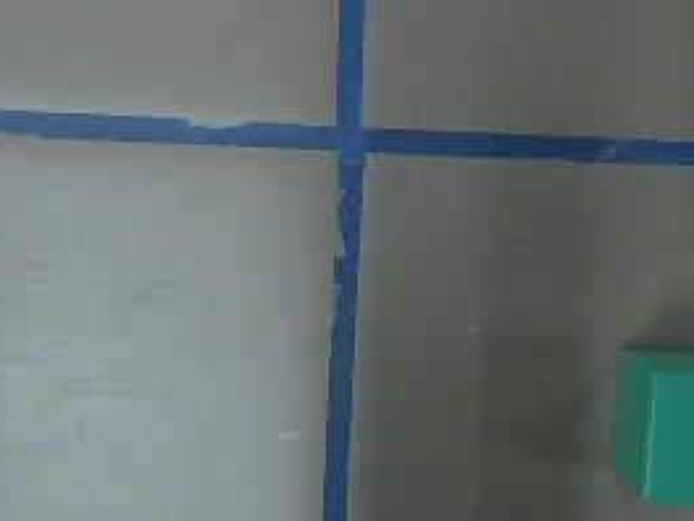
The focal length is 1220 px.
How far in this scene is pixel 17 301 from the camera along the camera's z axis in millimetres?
480

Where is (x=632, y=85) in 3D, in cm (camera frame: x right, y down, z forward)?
(11.2, -6.9, 47.8)

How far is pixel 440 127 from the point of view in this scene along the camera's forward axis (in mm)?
477

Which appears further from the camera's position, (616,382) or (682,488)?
(616,382)

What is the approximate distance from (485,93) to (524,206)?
4.7 cm

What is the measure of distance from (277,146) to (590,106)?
0.406 ft

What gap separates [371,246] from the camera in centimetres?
48.1

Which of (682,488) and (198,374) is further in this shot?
(198,374)

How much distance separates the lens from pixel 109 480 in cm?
48.8

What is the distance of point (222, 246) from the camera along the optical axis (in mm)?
480

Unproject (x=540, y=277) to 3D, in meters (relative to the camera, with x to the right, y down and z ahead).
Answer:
(0.077, 0.007, 0.484)

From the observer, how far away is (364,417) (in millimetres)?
489

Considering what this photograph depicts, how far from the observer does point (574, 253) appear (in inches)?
19.05

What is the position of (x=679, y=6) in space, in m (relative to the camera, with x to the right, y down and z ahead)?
(0.130, -0.099, 0.475)

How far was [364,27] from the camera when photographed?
472 millimetres

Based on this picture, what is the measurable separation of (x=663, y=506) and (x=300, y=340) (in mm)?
164

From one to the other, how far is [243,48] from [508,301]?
0.472 ft

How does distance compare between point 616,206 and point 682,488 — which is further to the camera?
point 616,206

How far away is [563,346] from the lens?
0.488 meters

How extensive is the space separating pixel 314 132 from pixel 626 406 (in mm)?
162

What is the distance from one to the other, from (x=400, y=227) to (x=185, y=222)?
8.5 cm
